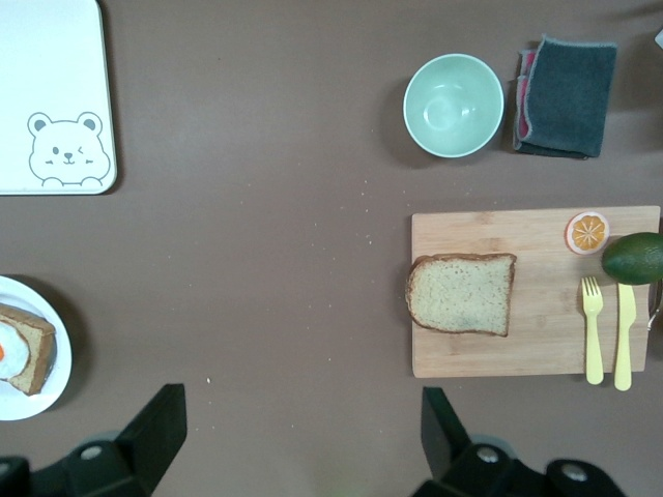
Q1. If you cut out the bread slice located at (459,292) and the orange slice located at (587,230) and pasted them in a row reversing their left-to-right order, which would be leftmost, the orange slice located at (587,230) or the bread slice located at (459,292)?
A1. the orange slice

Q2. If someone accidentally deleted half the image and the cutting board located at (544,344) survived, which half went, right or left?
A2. left

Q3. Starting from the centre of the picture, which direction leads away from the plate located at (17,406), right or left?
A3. right

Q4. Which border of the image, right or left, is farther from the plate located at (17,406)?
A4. right

